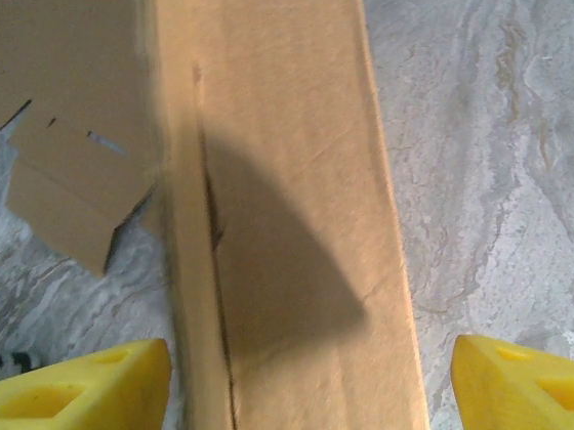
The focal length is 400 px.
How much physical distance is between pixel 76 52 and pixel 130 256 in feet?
0.809

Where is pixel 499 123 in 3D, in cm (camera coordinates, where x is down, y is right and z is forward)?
(-6.2, 14.3, 26.3)

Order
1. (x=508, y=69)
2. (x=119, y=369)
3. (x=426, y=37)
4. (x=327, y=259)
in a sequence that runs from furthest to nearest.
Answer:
1. (x=426, y=37)
2. (x=508, y=69)
3. (x=327, y=259)
4. (x=119, y=369)

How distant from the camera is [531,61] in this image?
0.265 metres

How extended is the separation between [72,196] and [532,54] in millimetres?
397

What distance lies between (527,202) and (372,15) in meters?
0.188

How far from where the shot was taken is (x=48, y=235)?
1.248 feet

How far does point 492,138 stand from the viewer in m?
0.262

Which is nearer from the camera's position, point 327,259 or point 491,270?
point 327,259

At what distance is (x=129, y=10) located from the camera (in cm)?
42.1

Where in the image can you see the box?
[288, 168]

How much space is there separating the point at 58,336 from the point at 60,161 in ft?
0.547

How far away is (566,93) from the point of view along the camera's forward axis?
0.252 m

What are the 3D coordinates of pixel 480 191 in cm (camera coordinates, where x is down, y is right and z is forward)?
(-1.5, 12.7, 25.7)

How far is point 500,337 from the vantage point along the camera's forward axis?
234 millimetres

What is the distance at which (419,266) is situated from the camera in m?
0.260

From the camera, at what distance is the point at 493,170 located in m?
0.257

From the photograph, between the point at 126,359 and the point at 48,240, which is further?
the point at 48,240
